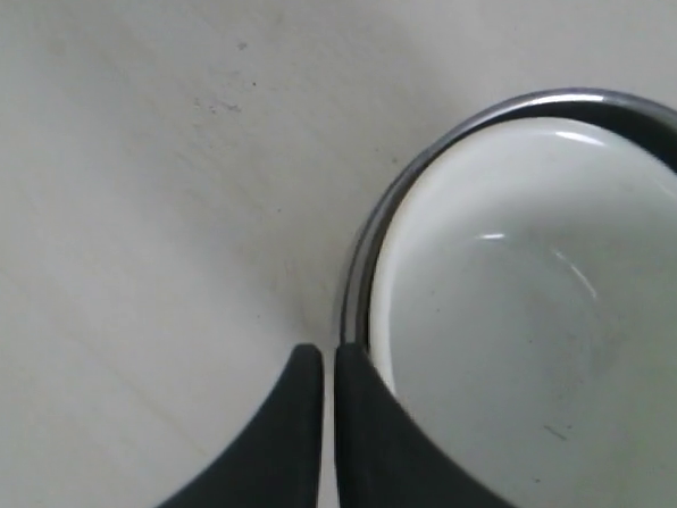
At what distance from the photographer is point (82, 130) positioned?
214mm

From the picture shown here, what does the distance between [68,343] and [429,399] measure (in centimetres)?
13.4

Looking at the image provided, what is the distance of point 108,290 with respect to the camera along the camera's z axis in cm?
20.7

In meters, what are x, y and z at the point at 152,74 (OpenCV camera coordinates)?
(-0.074, -0.071, 0.221)

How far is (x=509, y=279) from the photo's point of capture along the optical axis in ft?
0.74

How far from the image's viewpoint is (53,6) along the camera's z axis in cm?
21.9

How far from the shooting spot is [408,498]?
2.59 inches

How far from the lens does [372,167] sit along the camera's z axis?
0.757 feet

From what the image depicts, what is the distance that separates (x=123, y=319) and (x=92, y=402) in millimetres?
30

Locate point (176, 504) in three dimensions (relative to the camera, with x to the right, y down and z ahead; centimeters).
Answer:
(-1.8, 2.8, 6.4)

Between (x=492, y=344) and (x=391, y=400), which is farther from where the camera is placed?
(x=492, y=344)

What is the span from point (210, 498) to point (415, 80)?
20.8cm

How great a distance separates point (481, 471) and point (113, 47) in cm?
21.6

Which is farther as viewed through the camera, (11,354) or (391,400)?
(11,354)

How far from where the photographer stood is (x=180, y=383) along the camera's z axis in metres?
0.21

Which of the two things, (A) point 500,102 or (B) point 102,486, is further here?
(A) point 500,102

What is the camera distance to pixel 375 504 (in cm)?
6.4
